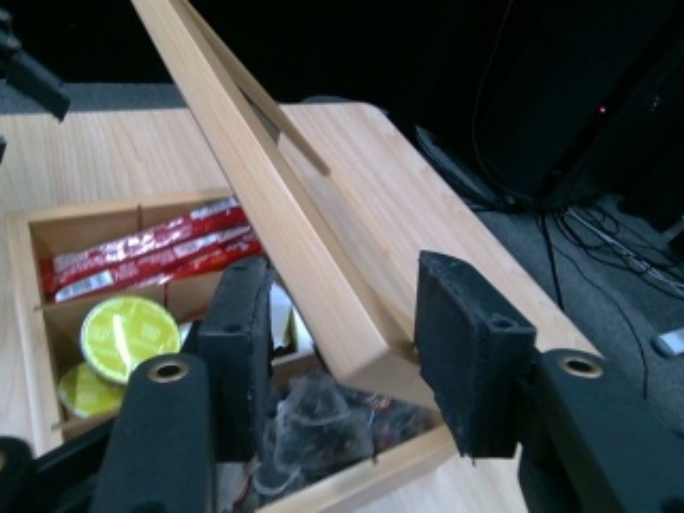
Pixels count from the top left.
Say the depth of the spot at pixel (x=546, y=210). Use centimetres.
174.5
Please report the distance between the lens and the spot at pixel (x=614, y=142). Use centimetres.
155.1
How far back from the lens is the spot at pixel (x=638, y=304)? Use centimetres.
164.3
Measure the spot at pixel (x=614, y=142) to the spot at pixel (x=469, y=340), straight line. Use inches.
68.7
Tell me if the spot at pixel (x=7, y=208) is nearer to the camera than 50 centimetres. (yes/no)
yes
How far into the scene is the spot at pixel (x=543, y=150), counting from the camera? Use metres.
1.568
